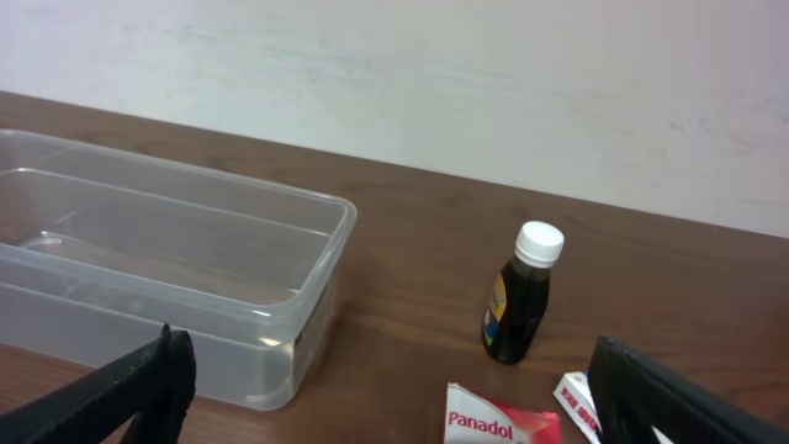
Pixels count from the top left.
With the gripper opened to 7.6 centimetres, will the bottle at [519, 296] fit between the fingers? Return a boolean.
true
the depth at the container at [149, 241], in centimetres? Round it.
35 centimetres
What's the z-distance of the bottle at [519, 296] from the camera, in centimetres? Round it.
29 centimetres
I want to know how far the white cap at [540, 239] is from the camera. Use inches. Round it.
11 inches
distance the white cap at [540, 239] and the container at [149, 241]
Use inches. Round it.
13 inches
